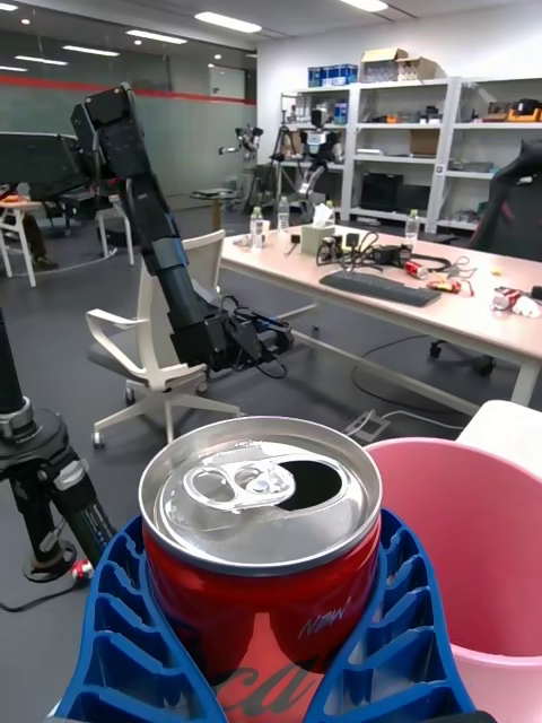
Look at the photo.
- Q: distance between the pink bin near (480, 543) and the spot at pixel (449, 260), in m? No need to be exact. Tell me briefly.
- Around 2.0 m.
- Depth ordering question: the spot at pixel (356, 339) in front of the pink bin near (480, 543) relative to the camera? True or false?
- false
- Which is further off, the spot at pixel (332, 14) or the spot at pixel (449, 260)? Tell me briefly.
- It's the spot at pixel (332, 14).
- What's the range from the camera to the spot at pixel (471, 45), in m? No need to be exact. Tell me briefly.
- It's 5.7 m away.
